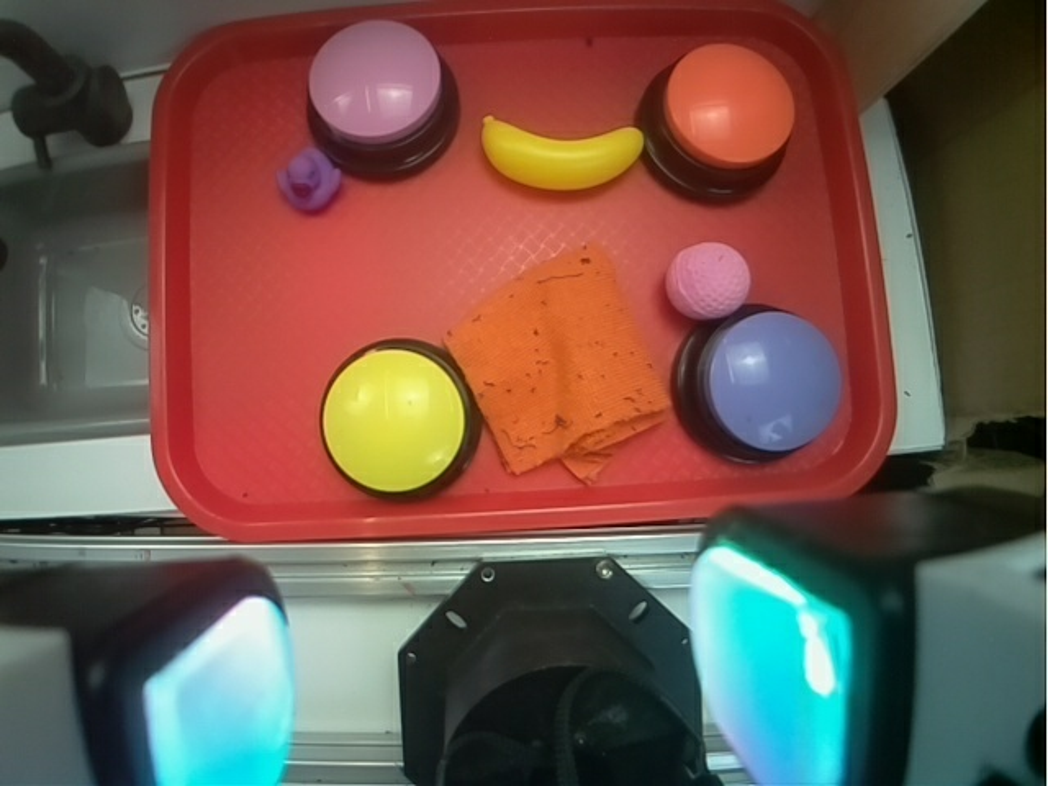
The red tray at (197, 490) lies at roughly 29 centimeters from the camera.
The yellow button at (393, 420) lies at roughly 26 centimeters from the camera.
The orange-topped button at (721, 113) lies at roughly 27 centimeters from the camera.
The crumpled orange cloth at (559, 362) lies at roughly 28 centimeters from the camera.
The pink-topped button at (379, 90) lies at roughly 29 centimeters from the camera.
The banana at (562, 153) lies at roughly 28 centimeters from the camera.
